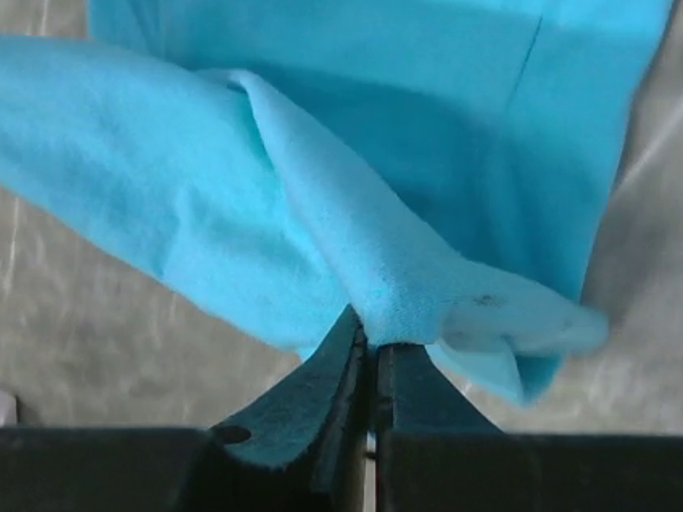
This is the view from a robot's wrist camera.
Depth of pixel column 562, row 305 from the viewer, in meters? ~0.187 m.
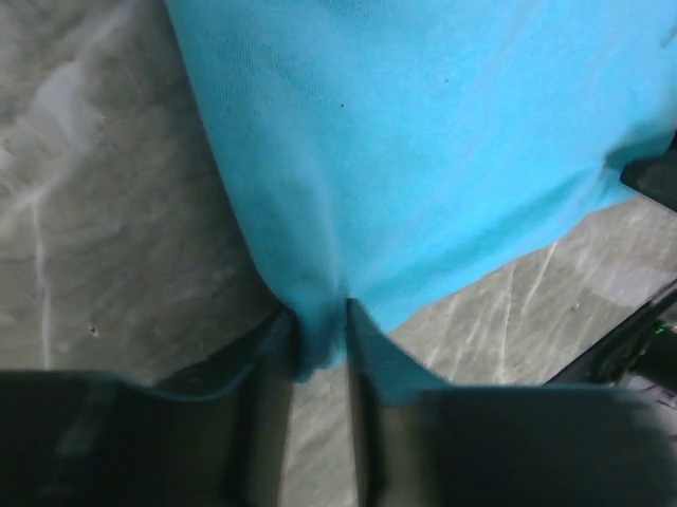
Depth of pixel column 29, row 331 from the viewer, in meters? ~0.105 m.
